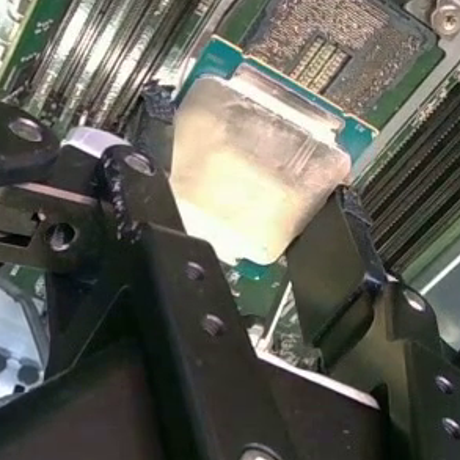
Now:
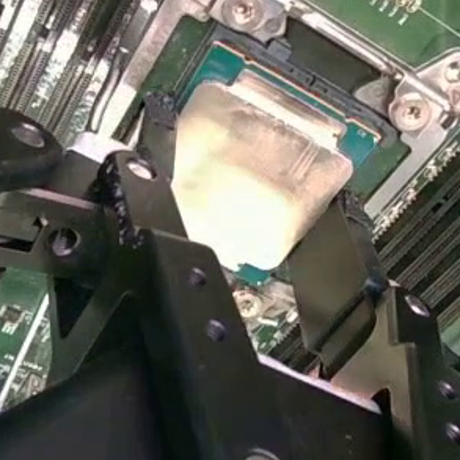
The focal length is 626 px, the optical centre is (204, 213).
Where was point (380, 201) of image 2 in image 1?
[420, 97]
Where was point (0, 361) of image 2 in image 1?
hidden
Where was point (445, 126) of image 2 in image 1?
out of view
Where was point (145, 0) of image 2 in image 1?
out of view
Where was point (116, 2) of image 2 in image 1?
out of view
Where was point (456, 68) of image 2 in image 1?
out of view
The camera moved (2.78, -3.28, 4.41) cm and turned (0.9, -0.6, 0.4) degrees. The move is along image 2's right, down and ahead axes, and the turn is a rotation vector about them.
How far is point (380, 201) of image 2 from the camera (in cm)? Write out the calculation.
Match in image 1: (420, 97)
Lens distortion: small
Corrected for the turn = (420, 97) rotated by (-0.9, 0.6, -0.4) degrees = (426, 105)
Parallax in y = 105 - 201 = -96 px
Pixels from centre = 105 - 213 = -108 px
Depth = (focal length * move down - pixels from centre * move ahead) / parallax = (626 * (-3.28) - (-108) * 4.41) / (-96) = (-2053.28 - (-476.28)) / (-96) = -1577 / (-96) = 16.4 cm
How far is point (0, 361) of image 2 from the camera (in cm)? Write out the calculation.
Match in image 1: hidden, so can't triangulate
Depth ≈ 20.1 cm
